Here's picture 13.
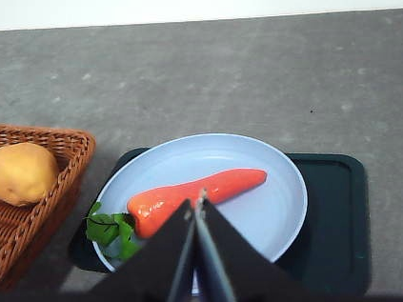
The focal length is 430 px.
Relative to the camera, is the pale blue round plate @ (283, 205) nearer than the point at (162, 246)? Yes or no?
no

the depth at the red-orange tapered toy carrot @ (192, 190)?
That's 0.399 m.

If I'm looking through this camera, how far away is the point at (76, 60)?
The depth is 0.742 m.

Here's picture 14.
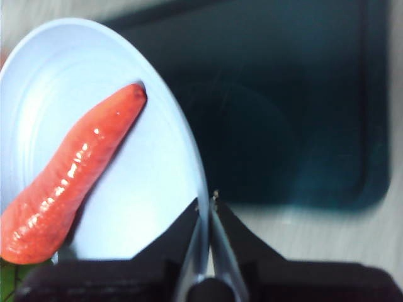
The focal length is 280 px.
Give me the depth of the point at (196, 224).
I'd estimate 0.103 m.

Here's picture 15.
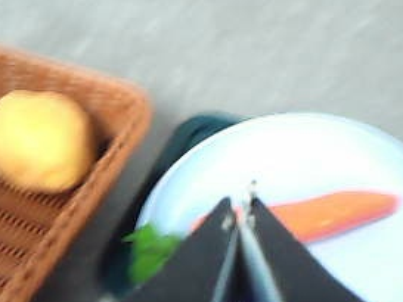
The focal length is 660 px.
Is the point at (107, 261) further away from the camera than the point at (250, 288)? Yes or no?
yes

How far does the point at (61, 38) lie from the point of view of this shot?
The point at (61, 38) sits about 0.605 m away.

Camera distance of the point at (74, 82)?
Somewhere near 0.477 m.

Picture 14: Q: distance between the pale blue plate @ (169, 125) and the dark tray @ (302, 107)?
About 0.090 m, straight-line.

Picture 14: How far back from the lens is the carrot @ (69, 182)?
Roughly 0.173 m from the viewpoint.

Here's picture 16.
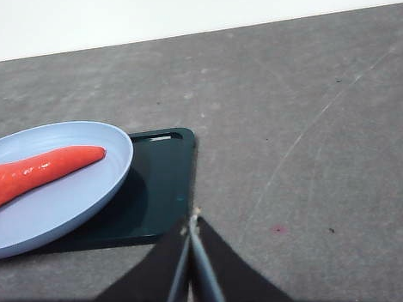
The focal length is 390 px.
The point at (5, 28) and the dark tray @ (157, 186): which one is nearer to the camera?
The dark tray @ (157, 186) is closest.

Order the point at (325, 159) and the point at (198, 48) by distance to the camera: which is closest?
Closer: the point at (325, 159)

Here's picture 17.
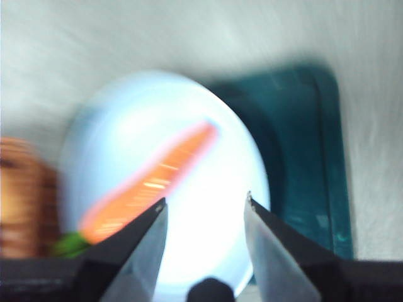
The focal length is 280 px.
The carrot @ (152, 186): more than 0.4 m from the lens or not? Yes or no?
no

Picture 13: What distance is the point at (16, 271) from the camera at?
Looks like 0.367 m.

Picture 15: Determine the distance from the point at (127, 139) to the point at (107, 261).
About 0.081 m, straight-line.

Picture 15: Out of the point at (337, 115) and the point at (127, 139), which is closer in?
Should be the point at (127, 139).

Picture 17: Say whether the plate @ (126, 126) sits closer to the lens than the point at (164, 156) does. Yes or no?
no

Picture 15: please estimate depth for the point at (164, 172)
Maybe 0.489 m.

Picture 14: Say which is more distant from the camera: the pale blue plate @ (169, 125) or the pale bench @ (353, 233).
I'd go with the pale bench.

